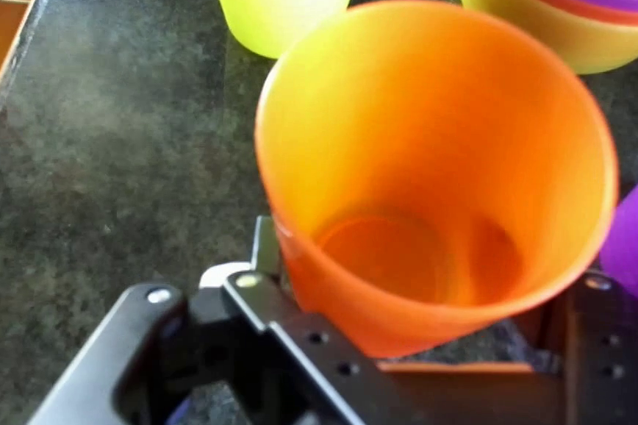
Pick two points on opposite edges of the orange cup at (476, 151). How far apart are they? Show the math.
True size: about 7.6 cm
Endpoints: (273, 214), (601, 113)
Size in the image = sqrt((601 - 273)^2 + (214 - 113)^2) = 343 px
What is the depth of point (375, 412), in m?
0.07
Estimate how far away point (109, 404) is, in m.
0.08
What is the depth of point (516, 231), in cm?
15.0
